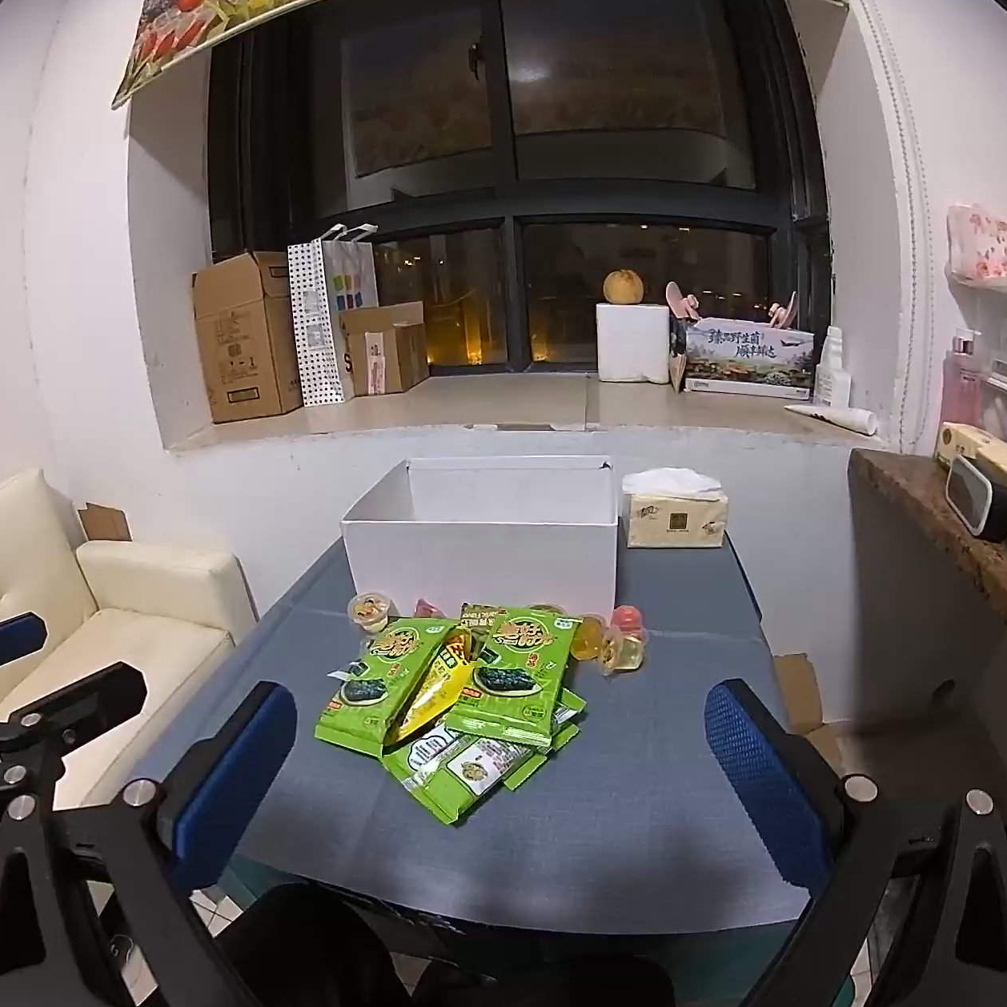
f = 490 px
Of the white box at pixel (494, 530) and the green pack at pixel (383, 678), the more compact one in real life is the green pack.
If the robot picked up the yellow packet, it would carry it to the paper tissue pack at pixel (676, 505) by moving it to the right in the frame.
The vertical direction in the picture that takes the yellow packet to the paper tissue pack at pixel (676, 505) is up.
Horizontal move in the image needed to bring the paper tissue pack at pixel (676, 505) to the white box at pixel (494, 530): left.
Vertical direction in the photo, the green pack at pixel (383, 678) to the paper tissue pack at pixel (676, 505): up.
